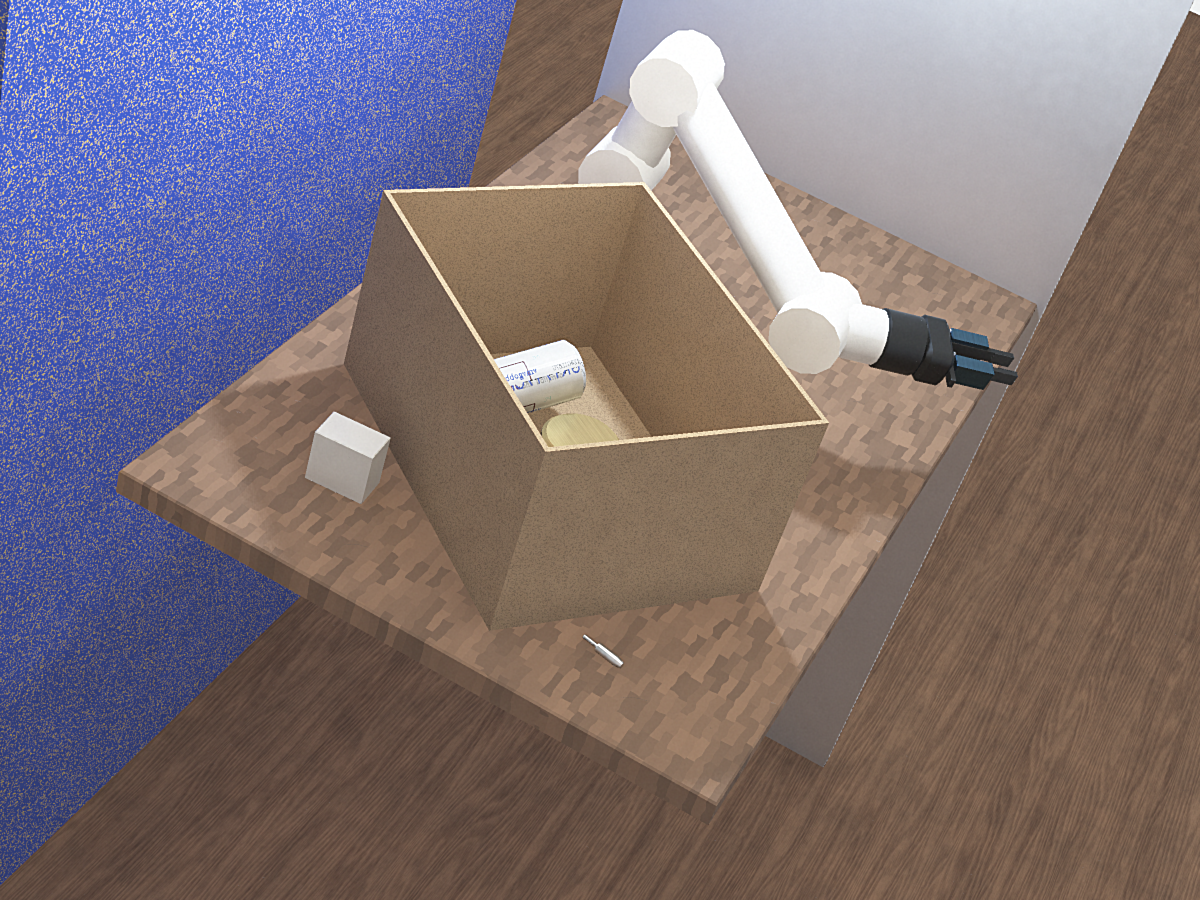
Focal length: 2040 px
the block at (347,457) real width (cm):
7
distance camera to the block at (347,457) (cm):
196
the plug camera distance (cm):
190
